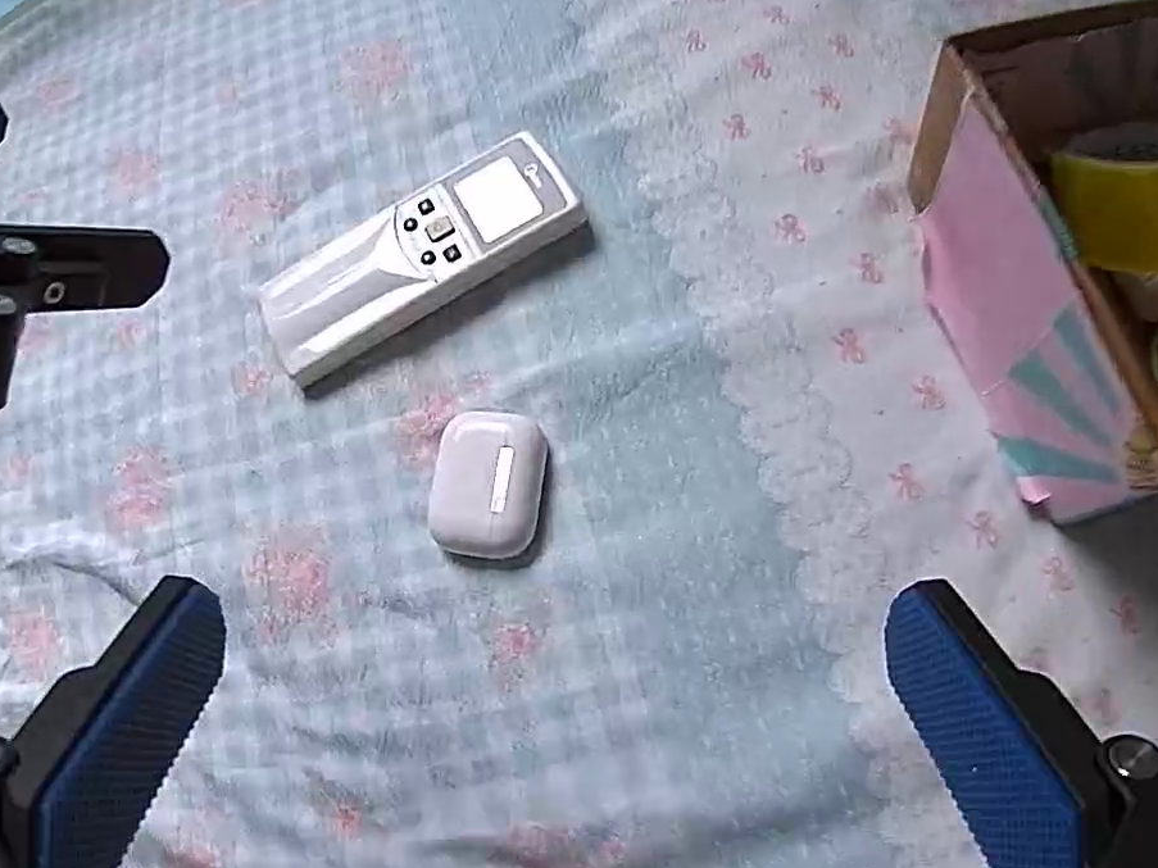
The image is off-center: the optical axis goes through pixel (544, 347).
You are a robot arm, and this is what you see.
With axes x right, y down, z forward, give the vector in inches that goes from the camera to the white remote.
(-0.8, -2.9, 13.8)
